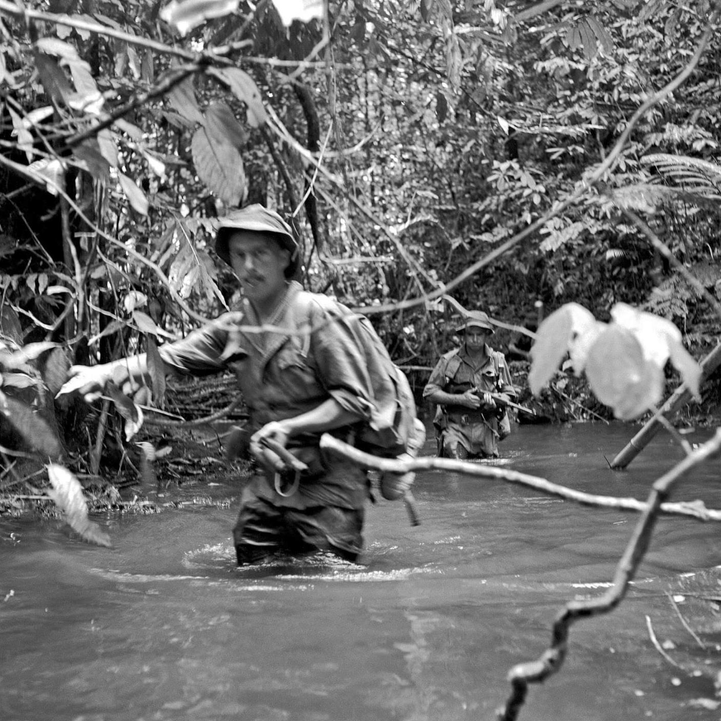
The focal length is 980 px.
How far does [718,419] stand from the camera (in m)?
13.5

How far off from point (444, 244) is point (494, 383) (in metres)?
6.06

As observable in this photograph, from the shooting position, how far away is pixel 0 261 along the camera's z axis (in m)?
7.17

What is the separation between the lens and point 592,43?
4.84 metres

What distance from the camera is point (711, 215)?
36.6 ft

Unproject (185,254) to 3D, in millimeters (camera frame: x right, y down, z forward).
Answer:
(-1001, -607, 5624)

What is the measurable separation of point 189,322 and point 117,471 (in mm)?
1345

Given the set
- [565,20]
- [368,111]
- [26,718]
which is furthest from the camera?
[368,111]

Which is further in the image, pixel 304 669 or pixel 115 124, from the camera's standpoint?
pixel 304 669

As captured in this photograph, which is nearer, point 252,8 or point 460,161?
point 252,8

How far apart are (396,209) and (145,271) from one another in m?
6.85

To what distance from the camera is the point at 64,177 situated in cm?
724

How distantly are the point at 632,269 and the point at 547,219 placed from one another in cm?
1380

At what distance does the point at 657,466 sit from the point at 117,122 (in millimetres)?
7602

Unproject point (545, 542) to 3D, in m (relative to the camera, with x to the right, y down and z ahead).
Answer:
(1.04, 1.03, 5.56)

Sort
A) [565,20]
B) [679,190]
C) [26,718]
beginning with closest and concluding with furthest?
[26,718] < [565,20] < [679,190]

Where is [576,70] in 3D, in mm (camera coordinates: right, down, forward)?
(1807, -2425, 8210)

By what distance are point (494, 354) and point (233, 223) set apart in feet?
22.7

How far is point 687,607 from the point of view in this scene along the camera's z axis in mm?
3727

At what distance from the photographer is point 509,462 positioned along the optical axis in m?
10.2

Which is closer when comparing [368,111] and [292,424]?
[292,424]

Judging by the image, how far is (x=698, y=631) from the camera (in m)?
3.35

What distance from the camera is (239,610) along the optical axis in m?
3.75
